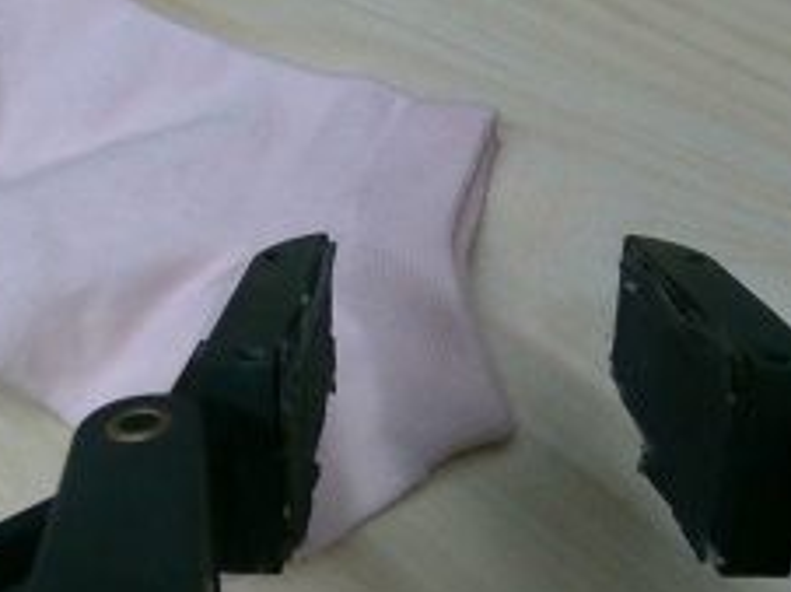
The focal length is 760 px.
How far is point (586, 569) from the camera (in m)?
0.12
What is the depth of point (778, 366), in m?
0.07
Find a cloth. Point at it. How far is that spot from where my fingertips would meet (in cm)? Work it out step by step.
Where the fingertips would meet: pixel (468, 292), depth ≈ 11.2 cm
Cloth: pixel (15, 152), depth ≈ 15.7 cm
Forward = object depth - fingertip depth = 15.7 - 11.2 = 4.5 cm
Right of the fingertips ≈ -9.0 cm
Down from the fingertips ≈ -2.6 cm
Distance = √(forward² + right² + down²) = √(4.5² + (-9.0)² + (-2.6)²) = 10.4 cm
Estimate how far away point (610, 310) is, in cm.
13.2
